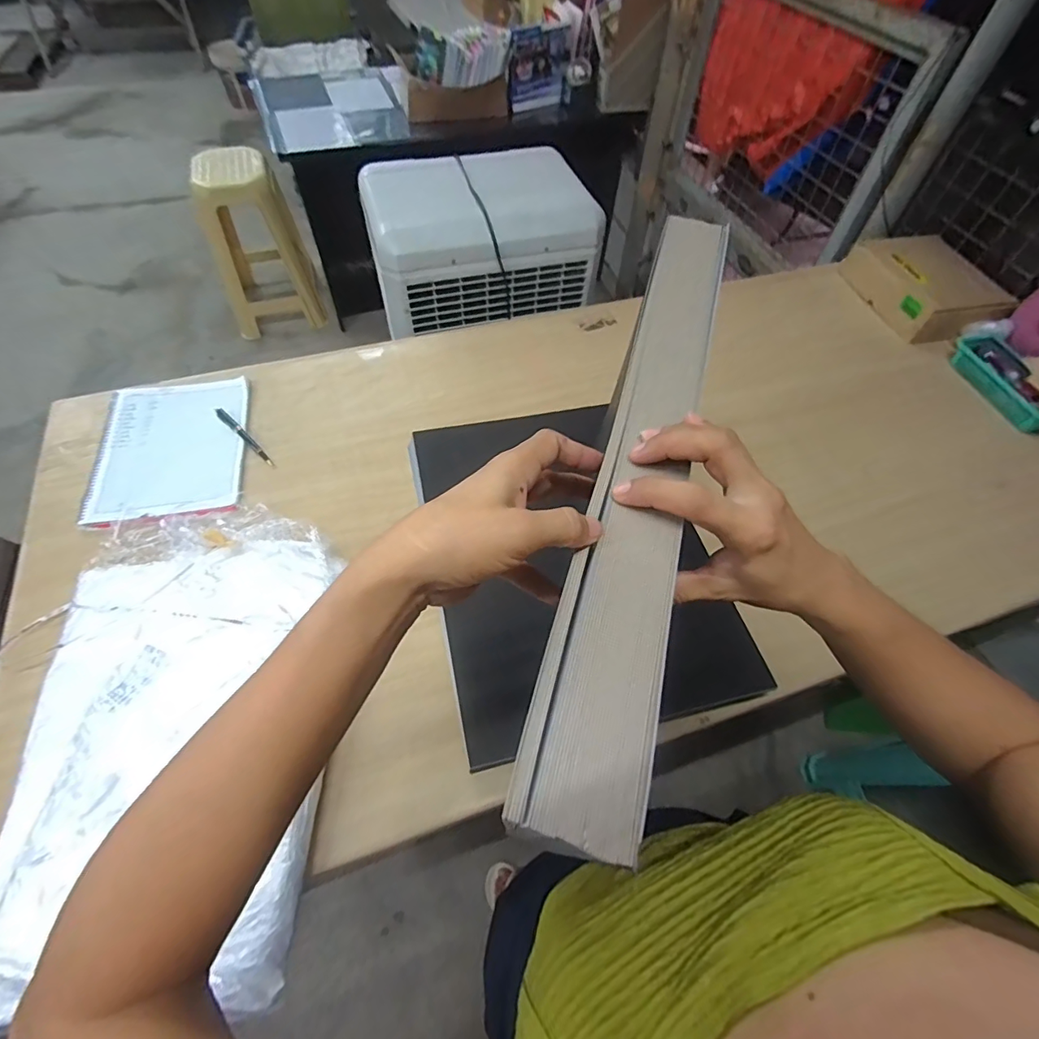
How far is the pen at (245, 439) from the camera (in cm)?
82.0
